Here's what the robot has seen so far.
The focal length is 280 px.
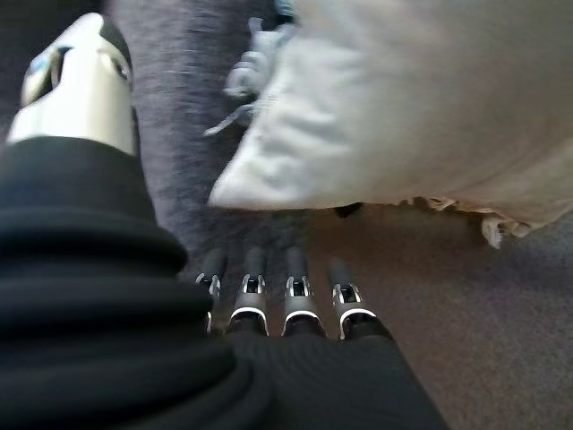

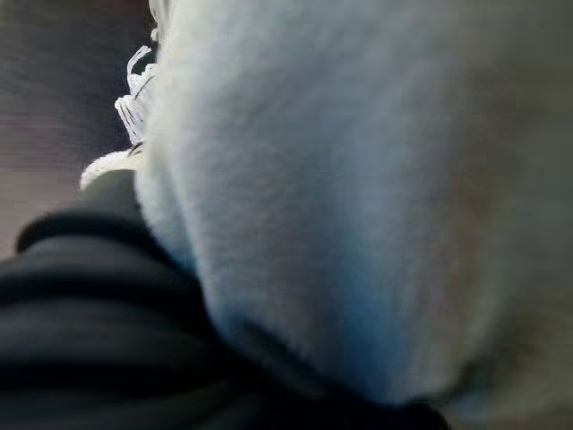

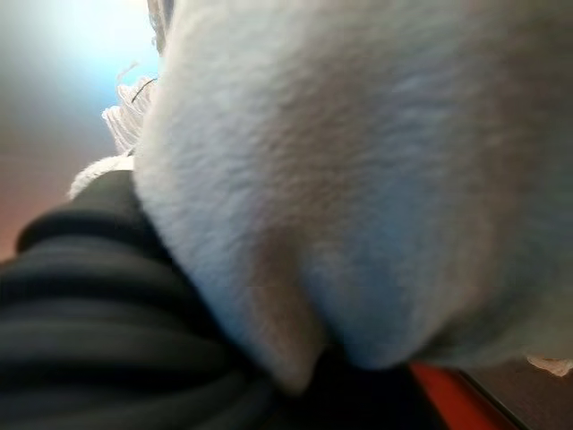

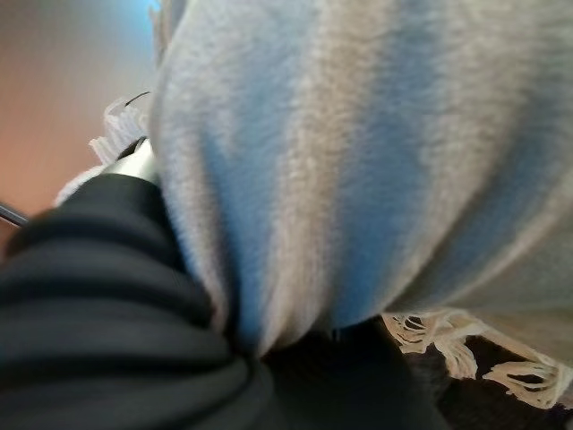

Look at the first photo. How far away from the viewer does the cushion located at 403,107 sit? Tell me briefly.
The cushion located at 403,107 appears at a camera distance of 16.7 cm.
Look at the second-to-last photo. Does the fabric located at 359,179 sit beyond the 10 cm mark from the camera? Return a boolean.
False
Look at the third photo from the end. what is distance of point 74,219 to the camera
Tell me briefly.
The z-distance from the camera to point 74,219 is 5.3 cm.
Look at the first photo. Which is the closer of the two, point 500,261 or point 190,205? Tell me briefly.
Between point 500,261 and point 190,205, the one more in the foreground is point 190,205.
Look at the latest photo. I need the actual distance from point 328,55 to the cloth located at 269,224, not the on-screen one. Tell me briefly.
Between point 328,55 and the cloth located at 269,224, the distance is 3.3 cm.
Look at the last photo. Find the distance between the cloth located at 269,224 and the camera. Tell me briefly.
The range from the camera to the cloth located at 269,224 is 5.5 cm.
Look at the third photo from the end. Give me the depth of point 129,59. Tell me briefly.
The camera sees point 129,59 at a depth of 62.7 cm.
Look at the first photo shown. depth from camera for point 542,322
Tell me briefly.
Point 542,322 has a depth from the camera of 34.8 cm.
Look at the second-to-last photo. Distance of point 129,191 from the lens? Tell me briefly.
Point 129,191 sits 6.1 cm from the camera.
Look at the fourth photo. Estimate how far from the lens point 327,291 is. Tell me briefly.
Measured from the camera, point 327,291 is 6.5 cm away.
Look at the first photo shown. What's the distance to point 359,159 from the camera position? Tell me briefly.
The depth of point 359,159 is 17.6 cm.
